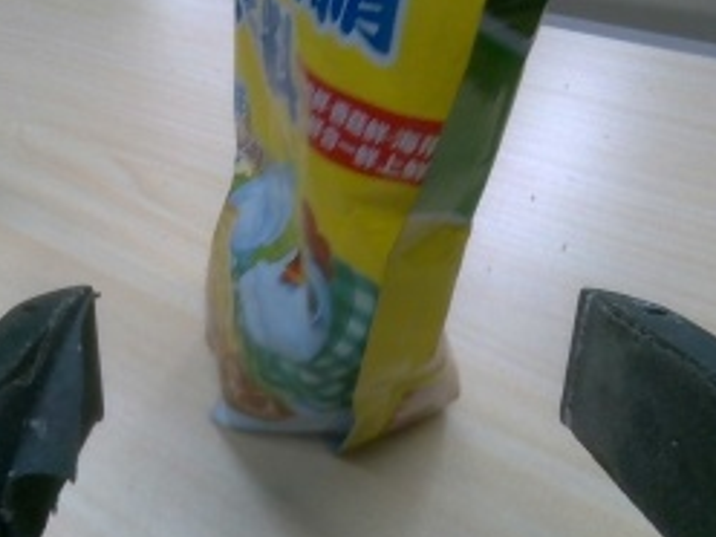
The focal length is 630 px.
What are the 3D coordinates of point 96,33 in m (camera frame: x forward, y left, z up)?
(0.439, 0.191, 0.172)

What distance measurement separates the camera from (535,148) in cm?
32.9

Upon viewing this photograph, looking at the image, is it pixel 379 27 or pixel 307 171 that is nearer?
pixel 379 27

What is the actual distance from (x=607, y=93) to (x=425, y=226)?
319 millimetres

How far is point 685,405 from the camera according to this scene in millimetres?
80

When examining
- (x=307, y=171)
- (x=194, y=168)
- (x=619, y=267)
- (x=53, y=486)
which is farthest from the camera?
(x=194, y=168)

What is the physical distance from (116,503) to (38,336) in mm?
113

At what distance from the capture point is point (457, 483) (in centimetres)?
18.1

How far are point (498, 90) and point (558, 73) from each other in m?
0.342

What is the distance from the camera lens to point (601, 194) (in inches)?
11.79

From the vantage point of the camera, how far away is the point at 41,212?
26.8cm

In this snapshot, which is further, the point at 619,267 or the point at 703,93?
the point at 703,93

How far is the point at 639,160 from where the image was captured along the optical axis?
32.5 centimetres

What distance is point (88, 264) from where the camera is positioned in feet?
0.795

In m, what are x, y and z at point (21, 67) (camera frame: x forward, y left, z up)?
(0.388, 0.221, 0.133)

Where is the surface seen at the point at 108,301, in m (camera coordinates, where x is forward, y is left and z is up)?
(0.227, 0.094, -0.013)

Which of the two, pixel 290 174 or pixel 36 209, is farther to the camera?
pixel 36 209

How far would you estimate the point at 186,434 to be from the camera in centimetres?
18.6

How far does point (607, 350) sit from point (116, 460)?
142mm

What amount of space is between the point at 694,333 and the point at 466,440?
0.115 metres

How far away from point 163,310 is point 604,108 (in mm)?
272

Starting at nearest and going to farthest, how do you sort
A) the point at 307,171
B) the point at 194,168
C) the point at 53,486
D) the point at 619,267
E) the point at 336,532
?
the point at 53,486, the point at 307,171, the point at 336,532, the point at 619,267, the point at 194,168

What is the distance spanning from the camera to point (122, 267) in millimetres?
242
